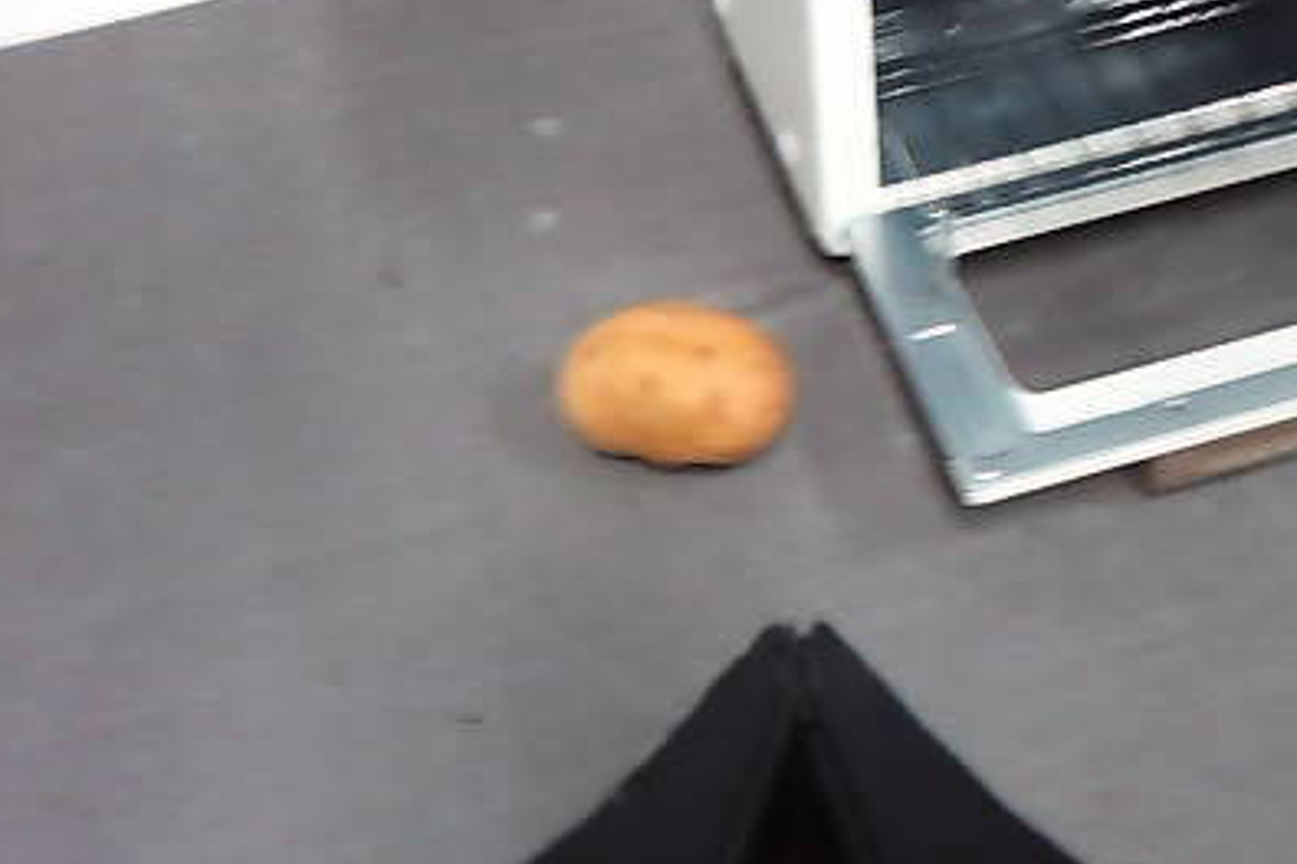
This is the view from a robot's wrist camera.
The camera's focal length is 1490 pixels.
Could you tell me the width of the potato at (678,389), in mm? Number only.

63

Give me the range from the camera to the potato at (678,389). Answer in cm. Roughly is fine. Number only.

57

